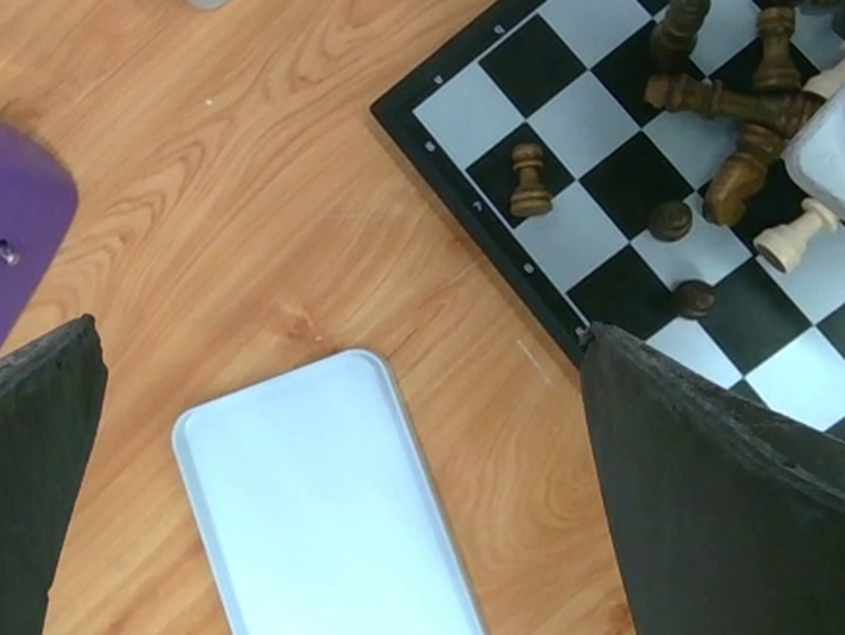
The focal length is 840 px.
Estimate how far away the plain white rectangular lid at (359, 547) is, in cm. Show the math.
Real size ≈ 10.2 cm
Edge pixels: (221, 597), (443, 517)
Size in pixels = sqrt((443 - 221)^2 + (597 - 517)^2) = 236 px
Distance = focal length * real size / size in pixels = 840 * 10.2 / 236 = 36.3 cm
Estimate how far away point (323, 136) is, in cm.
37.2
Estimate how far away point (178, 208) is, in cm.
38.4
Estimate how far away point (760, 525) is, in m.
0.087
